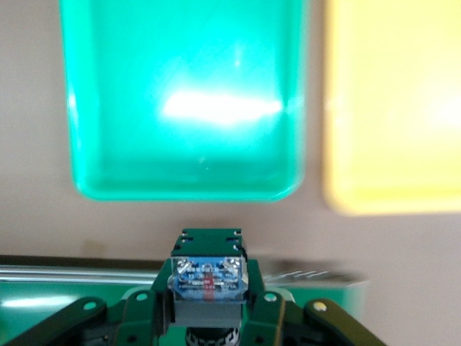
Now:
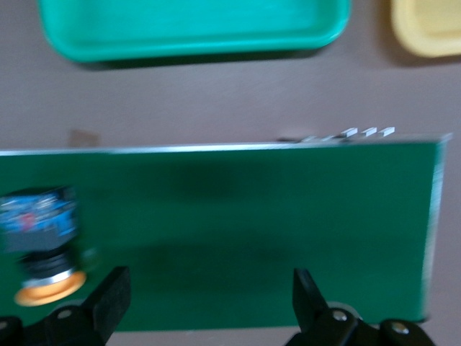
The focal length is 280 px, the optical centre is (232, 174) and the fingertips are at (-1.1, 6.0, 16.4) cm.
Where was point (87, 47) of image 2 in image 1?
[105, 190]
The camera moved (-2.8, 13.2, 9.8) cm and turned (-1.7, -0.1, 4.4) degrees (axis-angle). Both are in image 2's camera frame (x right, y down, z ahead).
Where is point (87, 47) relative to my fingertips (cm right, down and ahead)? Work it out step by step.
Same point in image 1: (105, 190)
Lens distortion: small
Corrected for the turn = (105, 190) rotated by (1.7, 0.1, -4.4) degrees = (107, 191)
Shift in y = 191 - 47 = 144 px
Pixels from centre = 191 - 174 = 17 px
Depth = (focal length × move down - pixels from centre × move ahead) / shift = (280 × 13.2 - 17 × 9.8) / 144 = (3696 - 166.6) / 144 = 3529.4 / 144 = 24.5 cm
Right of the camera ≈ -12.8 cm
Down from the camera ≈ -11.3 cm
From the fingertips = (right, down, depth) - fingertips = (-12.8, -11.3, 24.5) - (-1.1, 6.0, 16.4) = (-11.7, -17.3, 8.1) cm
If I closed now, would that point be between the fingertips? no
